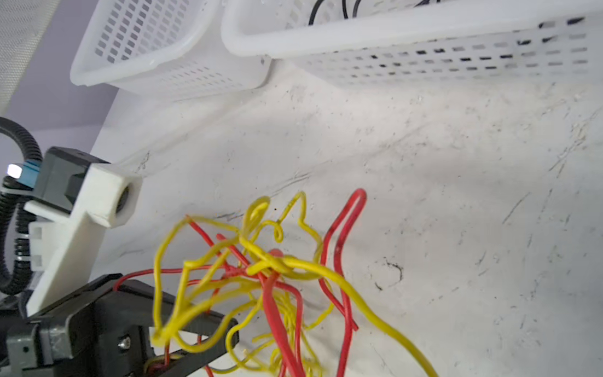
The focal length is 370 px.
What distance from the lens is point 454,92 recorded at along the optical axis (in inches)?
10.43

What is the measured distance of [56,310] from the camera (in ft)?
0.634

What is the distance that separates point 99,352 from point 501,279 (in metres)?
0.229

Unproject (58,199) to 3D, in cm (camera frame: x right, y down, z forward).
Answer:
(-13.6, 0.7, 20.6)

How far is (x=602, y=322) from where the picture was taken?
0.173 meters

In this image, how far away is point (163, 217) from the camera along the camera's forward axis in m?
0.415

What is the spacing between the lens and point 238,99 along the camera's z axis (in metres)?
0.413

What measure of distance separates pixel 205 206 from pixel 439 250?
23.9cm

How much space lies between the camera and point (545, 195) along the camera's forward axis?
208 mm

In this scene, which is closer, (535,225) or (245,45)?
(535,225)

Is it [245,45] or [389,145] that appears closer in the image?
[245,45]

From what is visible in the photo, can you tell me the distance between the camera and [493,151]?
23.3 centimetres

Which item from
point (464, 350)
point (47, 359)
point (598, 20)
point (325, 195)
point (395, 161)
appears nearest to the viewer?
point (598, 20)

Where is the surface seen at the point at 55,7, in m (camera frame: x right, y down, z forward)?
(-0.306, -0.209, 0.472)

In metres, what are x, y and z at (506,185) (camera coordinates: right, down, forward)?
(0.123, -0.001, 0.221)

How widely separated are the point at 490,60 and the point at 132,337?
25.2 centimetres

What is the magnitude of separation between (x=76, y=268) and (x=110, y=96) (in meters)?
0.518

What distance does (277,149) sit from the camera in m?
0.349

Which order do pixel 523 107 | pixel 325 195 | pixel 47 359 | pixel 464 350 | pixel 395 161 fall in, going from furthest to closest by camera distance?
pixel 325 195
pixel 395 161
pixel 523 107
pixel 464 350
pixel 47 359

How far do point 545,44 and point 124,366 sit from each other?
0.891ft

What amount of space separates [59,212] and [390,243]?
20.2 centimetres

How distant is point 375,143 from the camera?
0.942ft
